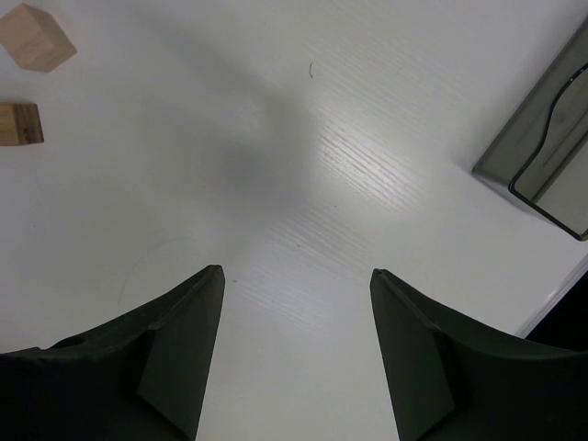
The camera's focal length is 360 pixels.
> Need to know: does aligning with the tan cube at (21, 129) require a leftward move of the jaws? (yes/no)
Yes
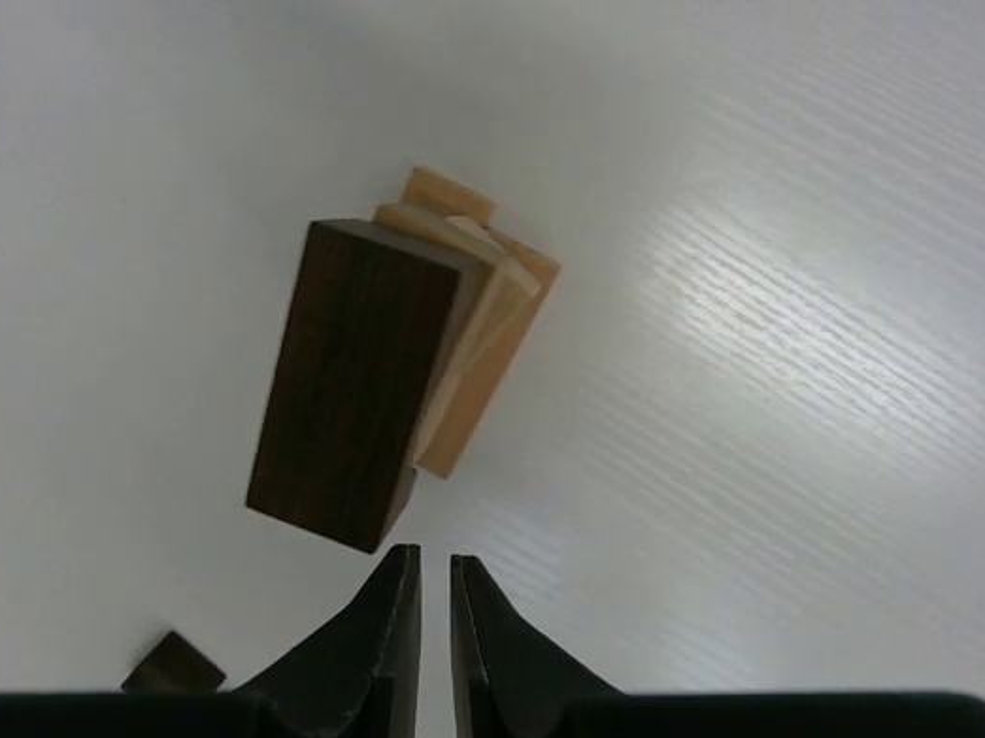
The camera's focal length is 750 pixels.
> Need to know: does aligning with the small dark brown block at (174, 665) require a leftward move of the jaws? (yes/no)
Yes
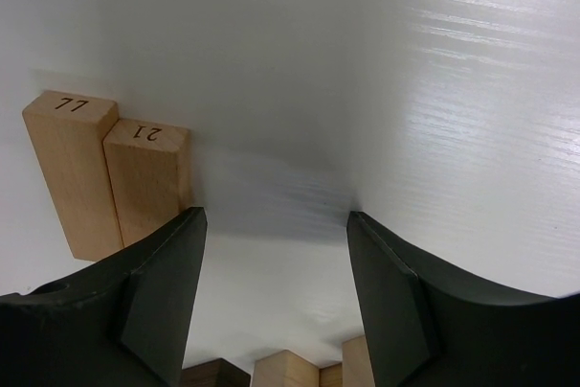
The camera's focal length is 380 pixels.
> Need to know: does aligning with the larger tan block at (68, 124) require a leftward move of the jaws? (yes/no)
Yes
